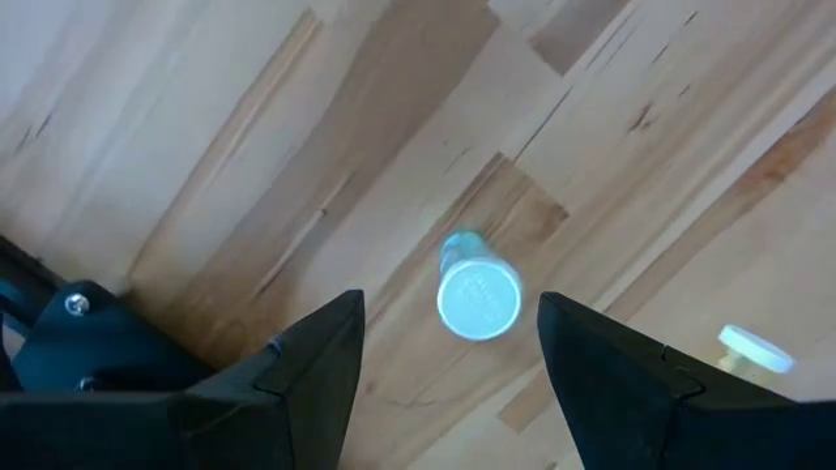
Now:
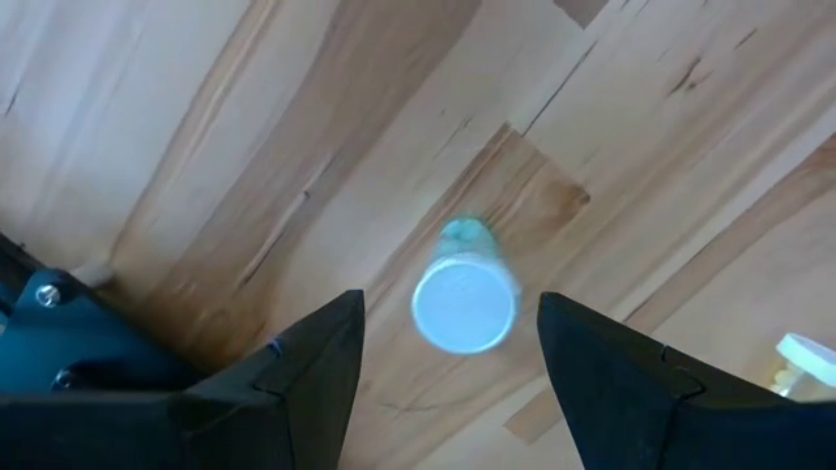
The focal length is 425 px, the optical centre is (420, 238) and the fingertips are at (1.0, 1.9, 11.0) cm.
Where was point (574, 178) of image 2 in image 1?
[555, 198]
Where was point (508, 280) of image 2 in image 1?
[516, 279]
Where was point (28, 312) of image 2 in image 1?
[50, 322]
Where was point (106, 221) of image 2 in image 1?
[128, 237]
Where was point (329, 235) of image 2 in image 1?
[343, 250]
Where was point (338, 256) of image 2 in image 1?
[351, 269]
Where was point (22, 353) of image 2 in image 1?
[42, 361]
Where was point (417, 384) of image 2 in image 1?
[420, 381]
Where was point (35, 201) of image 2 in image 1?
[59, 217]
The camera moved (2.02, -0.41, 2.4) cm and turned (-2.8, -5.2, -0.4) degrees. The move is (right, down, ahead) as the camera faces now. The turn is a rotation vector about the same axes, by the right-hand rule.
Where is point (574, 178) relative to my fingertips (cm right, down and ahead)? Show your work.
Match in image 1: (555, 198)
Lens distortion: small
Without the rotation = (555, 198) rotated by (2.8, 5.2, 0.4) degrees = (600, 176)
Parallax in x = 600 - 574 = 26 px
Pixels from centre = 600 - 420 = 180 px
Depth = (focal length * move right - pixels from centre * move ahead) / parallax = (425 * 2.02 - 180 * 2.4) / 26 = (858.5 - 432) / 26 = 426.5 / 26 = 16.4 cm
Right of the camera = (x - centre x) * depth / focal length = (574 - 420) * 16.4 / 425 = 5.9 cm
Down from the camera = (y - centre y) * depth / focal length = (178 - 238) * 16.4 / 425 = -2.3 cm
Offset = (right, down, depth) - fingertips = (5.9, -2.3, 16.4) - (1.0, 1.9, 11.0) = (4.9, -4.2, 5.4) cm
If I closed now, would that point be between the fingertips? no
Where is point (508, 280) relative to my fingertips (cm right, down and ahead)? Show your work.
Match in image 1: (516, 279)
Lens distortion: small
Without the rotation = (516, 279) rotated by (2.8, 5.2, 0.4) degrees = (557, 260)
Parallax in x = 557 - 508 = 49 px
Pixels from centre = 557 - 420 = 137 px
Depth = (focal length * move right - pixels from centre * move ahead) / parallax = (425 * 2.02 - 137 * 2.4) / 49 = (858.5 - 328.8) / 49 = 529.7 / 49 = 10.8 cm
Right of the camera = (x - centre x) * depth / focal length = (508 - 420) * 10.8 / 425 = 2.2 cm
Down from the camera = (y - centre y) * depth / focal length = (280 - 238) * 10.8 / 425 = 1.1 cm
Offset = (right, down, depth) - fingertips = (2.2, 1.1, 10.8) - (1.0, 1.9, 11.0) = (1.2, -0.8, -0.2) cm
If I closed now, would that point be between the fingertips? yes
